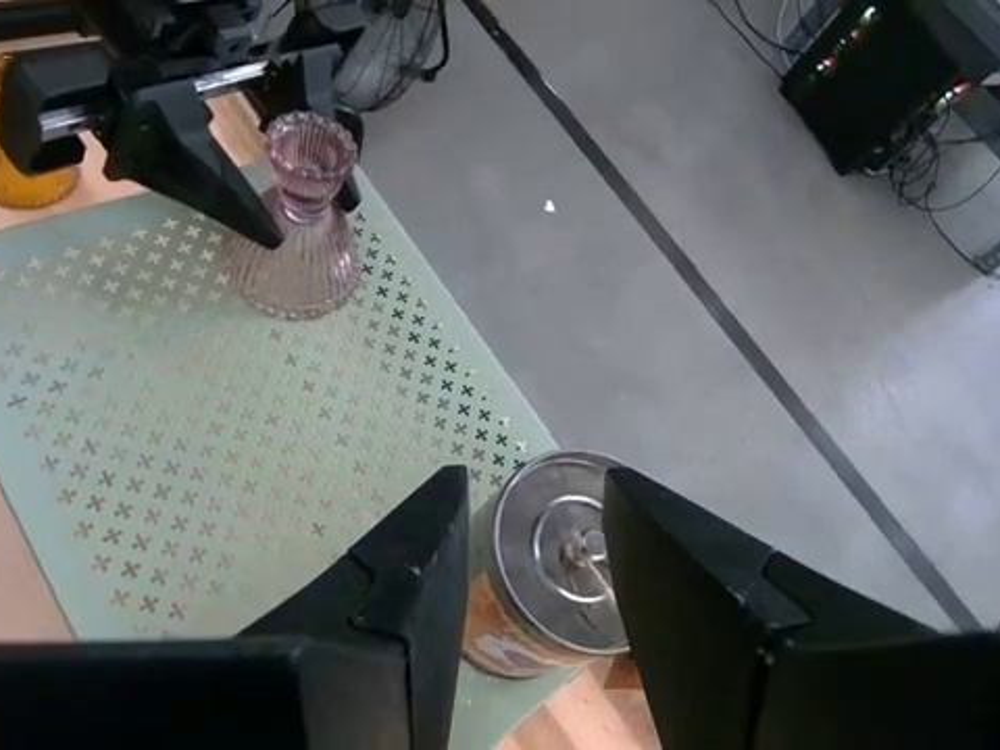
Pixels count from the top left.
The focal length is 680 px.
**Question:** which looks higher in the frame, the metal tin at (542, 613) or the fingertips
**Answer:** the fingertips

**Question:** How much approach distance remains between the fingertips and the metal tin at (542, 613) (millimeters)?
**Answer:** 91 millimeters

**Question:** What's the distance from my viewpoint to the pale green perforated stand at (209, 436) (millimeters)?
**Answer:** 305 millimeters

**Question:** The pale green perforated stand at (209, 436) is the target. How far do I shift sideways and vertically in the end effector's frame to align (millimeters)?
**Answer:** left 136 millimeters, down 77 millimeters

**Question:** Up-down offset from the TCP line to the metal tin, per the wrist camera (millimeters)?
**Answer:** down 101 millimeters

